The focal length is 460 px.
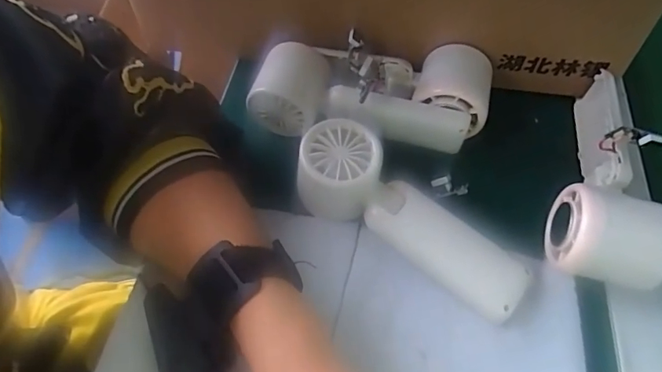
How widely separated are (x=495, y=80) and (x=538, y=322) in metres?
0.199

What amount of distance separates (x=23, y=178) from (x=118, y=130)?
0.198 ft

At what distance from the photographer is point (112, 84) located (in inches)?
10.57

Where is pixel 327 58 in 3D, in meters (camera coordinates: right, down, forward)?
(-0.003, -0.103, 0.371)

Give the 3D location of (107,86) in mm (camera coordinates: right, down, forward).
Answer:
(-131, -59, 267)

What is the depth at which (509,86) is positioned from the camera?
0.392 meters

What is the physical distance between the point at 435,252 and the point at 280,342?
12.1 cm

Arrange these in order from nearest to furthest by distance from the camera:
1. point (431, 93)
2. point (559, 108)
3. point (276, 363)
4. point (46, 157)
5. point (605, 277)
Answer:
point (276, 363), point (46, 157), point (605, 277), point (431, 93), point (559, 108)

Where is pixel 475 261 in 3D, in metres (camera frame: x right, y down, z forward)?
(0.090, 0.047, 0.294)

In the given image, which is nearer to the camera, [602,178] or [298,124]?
[602,178]

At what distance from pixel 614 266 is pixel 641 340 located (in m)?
0.047

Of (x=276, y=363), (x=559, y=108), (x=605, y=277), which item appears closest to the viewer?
(x=276, y=363)

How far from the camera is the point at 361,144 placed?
1.010 feet

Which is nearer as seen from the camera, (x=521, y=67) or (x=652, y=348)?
(x=652, y=348)

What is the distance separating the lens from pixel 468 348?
0.279 m

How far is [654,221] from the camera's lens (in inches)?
10.82

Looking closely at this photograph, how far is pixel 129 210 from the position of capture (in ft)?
0.946

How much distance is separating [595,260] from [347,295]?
152 mm

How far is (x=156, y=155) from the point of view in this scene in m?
0.282

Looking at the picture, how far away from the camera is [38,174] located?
26.7 cm

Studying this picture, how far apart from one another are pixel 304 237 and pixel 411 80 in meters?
0.149

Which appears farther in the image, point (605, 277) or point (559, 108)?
point (559, 108)

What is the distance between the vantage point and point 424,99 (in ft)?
1.124
